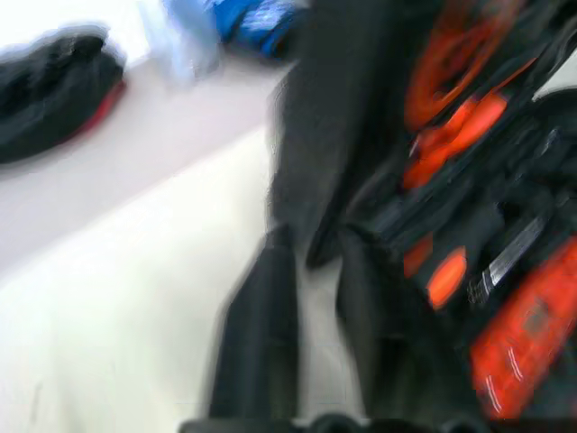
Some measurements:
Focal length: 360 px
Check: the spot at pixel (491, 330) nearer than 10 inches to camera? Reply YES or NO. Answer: YES.
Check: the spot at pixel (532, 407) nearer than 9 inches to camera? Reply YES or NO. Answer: YES.
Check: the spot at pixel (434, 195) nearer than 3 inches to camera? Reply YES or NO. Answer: NO.
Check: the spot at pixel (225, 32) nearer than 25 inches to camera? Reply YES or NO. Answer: YES.
